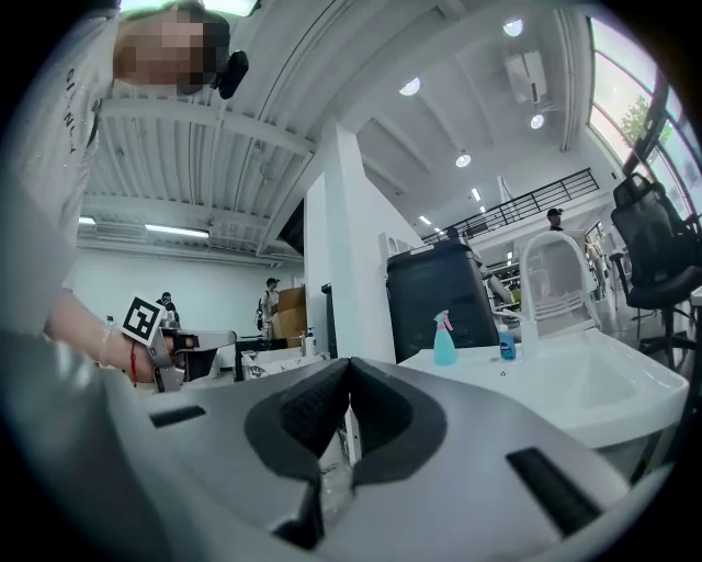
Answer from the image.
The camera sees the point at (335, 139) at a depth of 110.6 cm.
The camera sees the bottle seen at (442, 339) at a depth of 54.5 cm.
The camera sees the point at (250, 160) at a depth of 161.8 cm.
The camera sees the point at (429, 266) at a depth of 85.6 cm.
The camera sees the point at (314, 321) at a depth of 157.3 cm.
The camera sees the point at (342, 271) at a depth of 89.1 cm.
